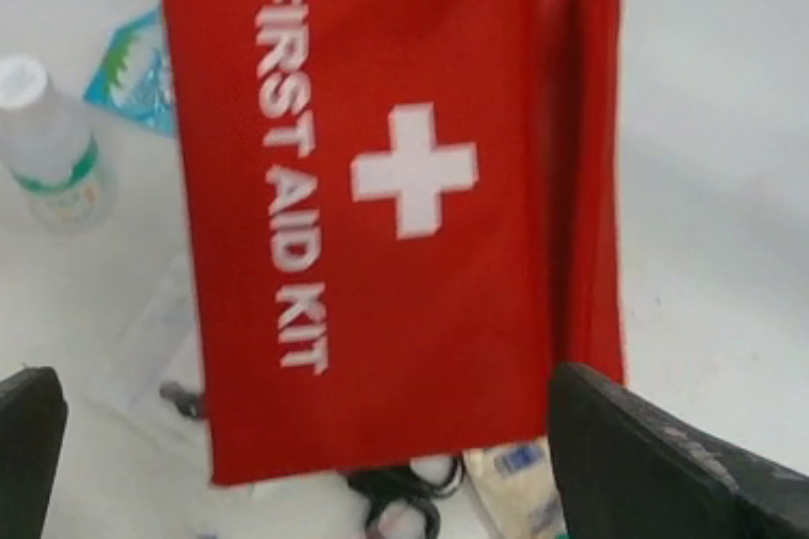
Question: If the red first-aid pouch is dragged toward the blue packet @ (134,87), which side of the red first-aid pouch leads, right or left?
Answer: left

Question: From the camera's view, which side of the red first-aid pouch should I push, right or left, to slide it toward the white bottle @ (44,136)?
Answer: right

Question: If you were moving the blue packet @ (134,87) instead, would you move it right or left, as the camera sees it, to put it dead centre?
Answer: right

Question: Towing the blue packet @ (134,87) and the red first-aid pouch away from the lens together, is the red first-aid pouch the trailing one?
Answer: yes

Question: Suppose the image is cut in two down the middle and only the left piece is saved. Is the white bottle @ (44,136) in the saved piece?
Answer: yes

